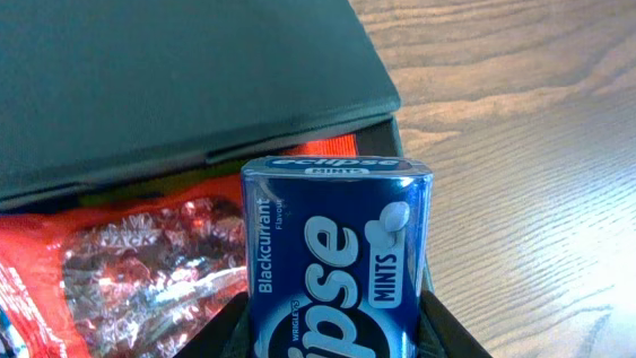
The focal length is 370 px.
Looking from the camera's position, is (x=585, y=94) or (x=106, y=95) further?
(x=585, y=94)

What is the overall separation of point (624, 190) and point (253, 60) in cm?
33.8

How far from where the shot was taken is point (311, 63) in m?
0.148

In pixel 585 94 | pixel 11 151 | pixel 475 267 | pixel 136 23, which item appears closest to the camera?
pixel 11 151

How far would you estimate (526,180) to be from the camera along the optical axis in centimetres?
27.3

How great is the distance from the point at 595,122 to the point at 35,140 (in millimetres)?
368

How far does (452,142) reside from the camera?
25.3 cm

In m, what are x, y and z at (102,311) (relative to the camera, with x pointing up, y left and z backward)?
(-0.050, 0.081, -0.139)

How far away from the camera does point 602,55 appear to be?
298 millimetres

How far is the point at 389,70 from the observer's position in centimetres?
23.8

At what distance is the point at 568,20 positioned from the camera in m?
0.286

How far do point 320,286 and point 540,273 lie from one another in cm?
27.4

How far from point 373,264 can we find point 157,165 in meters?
0.091

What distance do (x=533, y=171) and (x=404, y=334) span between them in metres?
0.254

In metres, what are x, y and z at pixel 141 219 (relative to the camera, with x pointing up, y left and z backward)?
(-0.016, 0.070, -0.146)

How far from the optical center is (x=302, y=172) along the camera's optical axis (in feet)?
0.236

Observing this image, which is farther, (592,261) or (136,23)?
(592,261)

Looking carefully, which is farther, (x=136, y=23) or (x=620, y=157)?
(x=620, y=157)

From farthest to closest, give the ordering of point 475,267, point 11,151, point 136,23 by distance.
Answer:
point 475,267
point 136,23
point 11,151

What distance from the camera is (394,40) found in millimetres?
239

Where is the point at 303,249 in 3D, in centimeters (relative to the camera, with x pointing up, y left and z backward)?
(-1.4, 0.3, -7.2)

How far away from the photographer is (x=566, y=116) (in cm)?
28.6

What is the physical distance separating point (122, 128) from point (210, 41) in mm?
49
